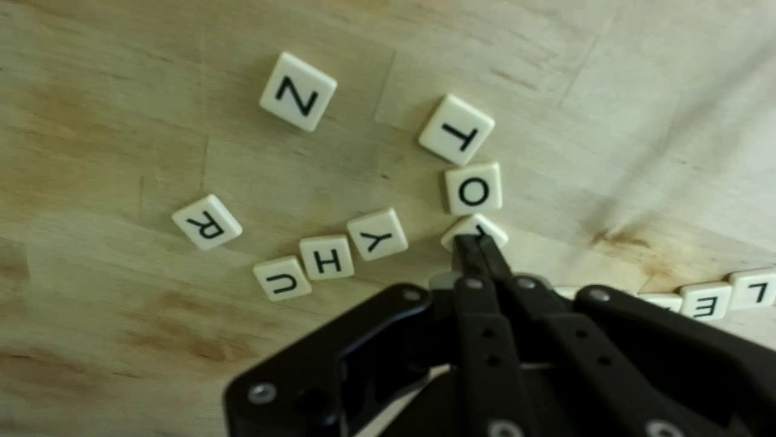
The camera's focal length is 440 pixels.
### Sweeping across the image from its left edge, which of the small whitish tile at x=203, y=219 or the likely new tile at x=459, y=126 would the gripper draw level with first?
the small whitish tile

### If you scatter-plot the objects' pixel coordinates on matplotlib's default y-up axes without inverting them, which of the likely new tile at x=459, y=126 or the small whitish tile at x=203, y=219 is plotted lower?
the likely new tile

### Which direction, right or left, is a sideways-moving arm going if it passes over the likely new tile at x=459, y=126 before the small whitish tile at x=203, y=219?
left

